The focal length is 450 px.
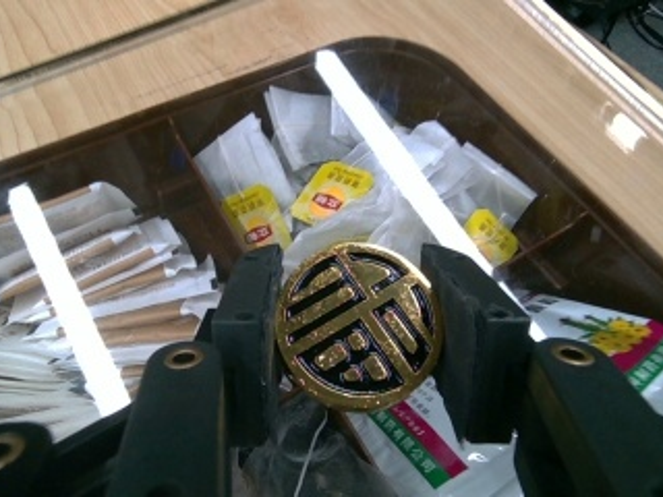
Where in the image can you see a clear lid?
[63,280]

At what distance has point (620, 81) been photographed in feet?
1.027

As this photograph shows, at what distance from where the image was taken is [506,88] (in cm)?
30.1

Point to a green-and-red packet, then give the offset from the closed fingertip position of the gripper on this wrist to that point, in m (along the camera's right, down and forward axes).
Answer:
(649, 346), offset (0.106, 0.028, 0.047)

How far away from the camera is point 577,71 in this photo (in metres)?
0.315

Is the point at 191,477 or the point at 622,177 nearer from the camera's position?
the point at 191,477

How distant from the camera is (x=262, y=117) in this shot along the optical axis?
204mm

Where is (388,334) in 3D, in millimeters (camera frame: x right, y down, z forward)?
(11, 17, 90)

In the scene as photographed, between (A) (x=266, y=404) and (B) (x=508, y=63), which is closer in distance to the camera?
(A) (x=266, y=404)

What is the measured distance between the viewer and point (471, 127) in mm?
212

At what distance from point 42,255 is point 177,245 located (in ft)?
0.164

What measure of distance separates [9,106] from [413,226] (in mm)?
248

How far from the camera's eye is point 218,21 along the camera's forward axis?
31.0 centimetres

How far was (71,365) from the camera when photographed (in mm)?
143

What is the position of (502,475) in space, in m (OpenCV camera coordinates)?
(0.052, 0.069, 0.139)

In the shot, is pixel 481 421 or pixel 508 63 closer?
pixel 481 421

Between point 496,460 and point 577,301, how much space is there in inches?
3.67

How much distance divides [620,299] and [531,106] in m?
0.157

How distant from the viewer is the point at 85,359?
0.475 ft

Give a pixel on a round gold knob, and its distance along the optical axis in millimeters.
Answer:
(357,324), 91 millimeters
